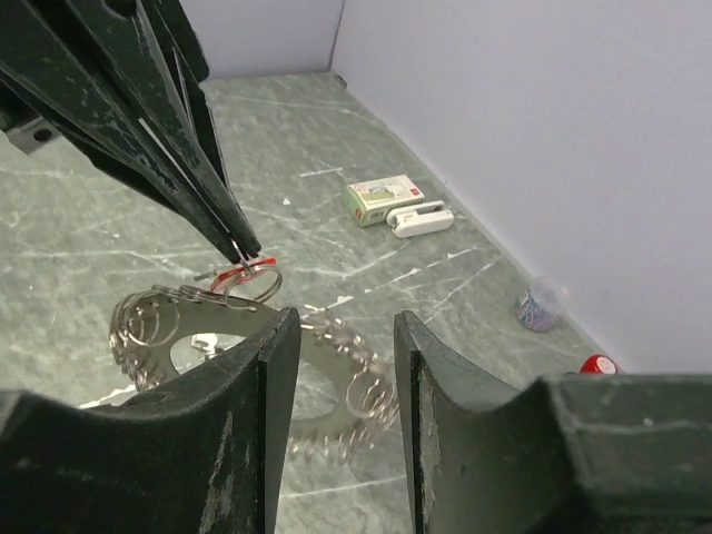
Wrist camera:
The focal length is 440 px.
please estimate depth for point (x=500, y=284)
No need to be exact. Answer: 0.64 m.
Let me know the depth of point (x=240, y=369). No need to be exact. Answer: 0.09 m.
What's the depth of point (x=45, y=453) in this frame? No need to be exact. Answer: 0.04 m.
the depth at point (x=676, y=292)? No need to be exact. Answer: 0.53 m.
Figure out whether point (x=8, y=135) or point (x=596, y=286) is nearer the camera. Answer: Point (x=8, y=135).
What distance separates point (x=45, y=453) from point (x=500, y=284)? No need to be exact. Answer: 0.64 m.
